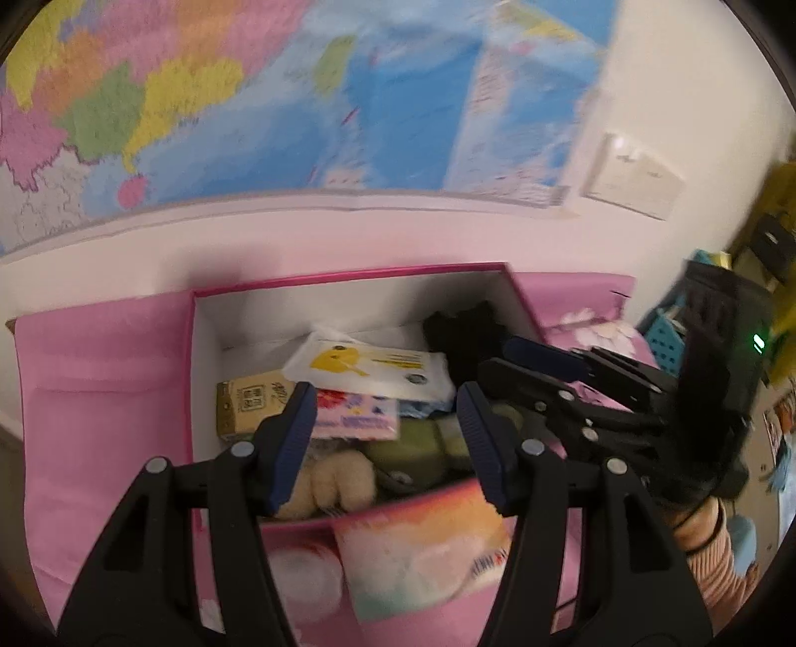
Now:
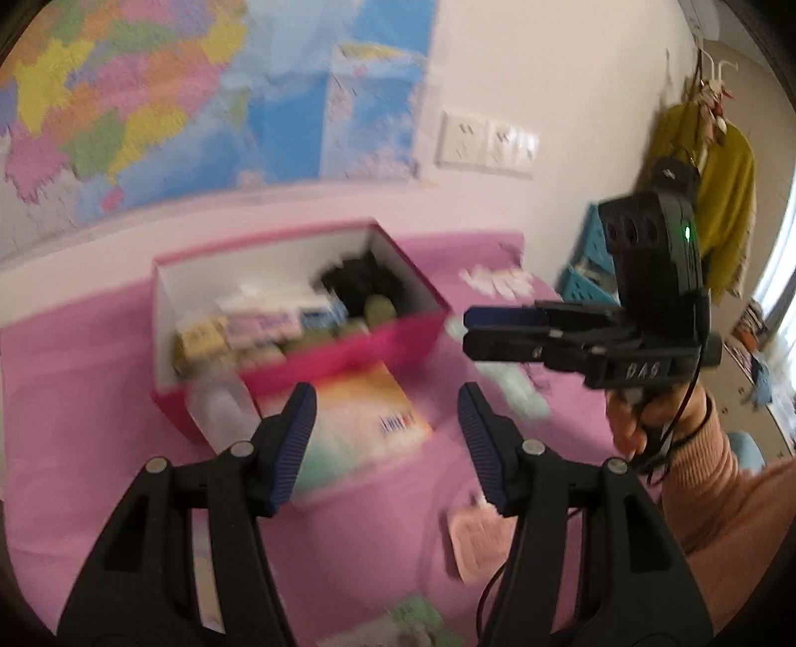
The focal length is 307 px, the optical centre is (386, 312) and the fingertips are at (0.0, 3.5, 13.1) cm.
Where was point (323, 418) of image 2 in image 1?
[411, 553]
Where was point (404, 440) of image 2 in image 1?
[491, 576]
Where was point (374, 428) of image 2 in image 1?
[464, 569]
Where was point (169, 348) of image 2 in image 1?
[212, 403]
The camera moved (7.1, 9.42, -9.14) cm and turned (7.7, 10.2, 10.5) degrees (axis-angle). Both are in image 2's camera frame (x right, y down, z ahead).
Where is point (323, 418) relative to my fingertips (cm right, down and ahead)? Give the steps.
In image 1: (411, 553)
Lens distortion: too large to triangulate
Depth ≈ 22.7 cm
Right of the camera ≈ -4.9 cm
Down from the camera ≈ 8.3 cm
From the fingertips = (right, down, depth) - fingertips = (-4.9, 8.3, 22.7) - (0.0, 3.5, 13.1) = (-4.9, 4.8, 9.6) cm
If I closed now, would that point be between the fingertips? no
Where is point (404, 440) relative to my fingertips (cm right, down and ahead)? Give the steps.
In image 1: (491, 576)
Lens distortion: too large to triangulate
Depth ≈ 22.6 cm
Right of the camera ≈ 1.4 cm
Down from the camera ≈ 10.0 cm
From the fingertips = (right, down, depth) - fingertips = (1.4, 10.0, 22.6) - (0.0, 3.5, 13.1) = (1.4, 6.5, 9.5) cm
If I closed now, would that point be between the fingertips? no
